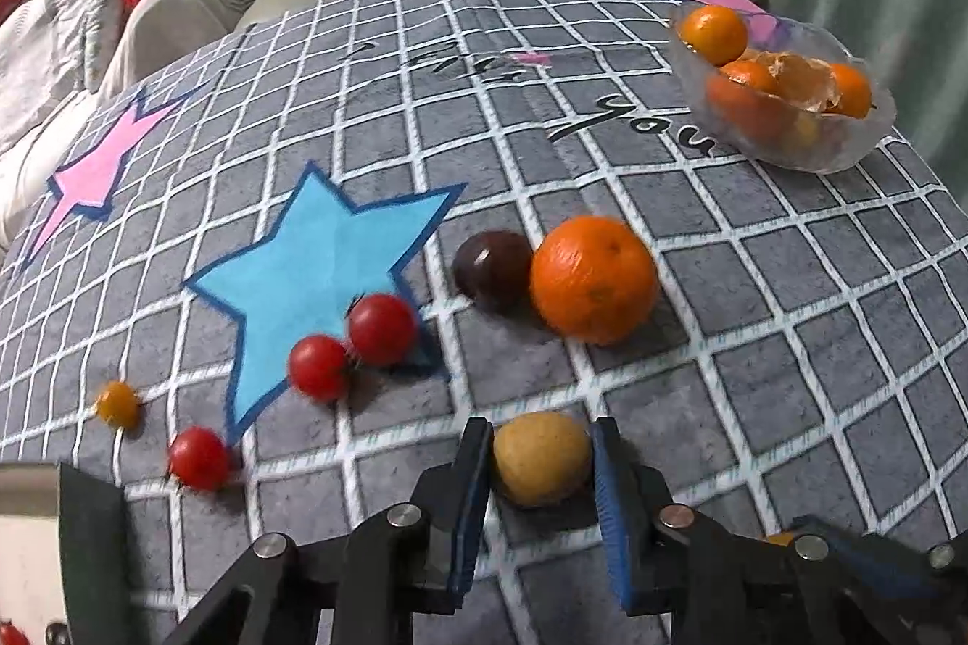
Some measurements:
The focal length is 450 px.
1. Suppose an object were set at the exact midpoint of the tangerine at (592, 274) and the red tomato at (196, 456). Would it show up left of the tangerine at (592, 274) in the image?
yes
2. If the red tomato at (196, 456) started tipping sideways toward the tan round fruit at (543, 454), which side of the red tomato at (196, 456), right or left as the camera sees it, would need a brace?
right
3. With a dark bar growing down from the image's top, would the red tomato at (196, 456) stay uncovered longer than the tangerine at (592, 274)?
yes
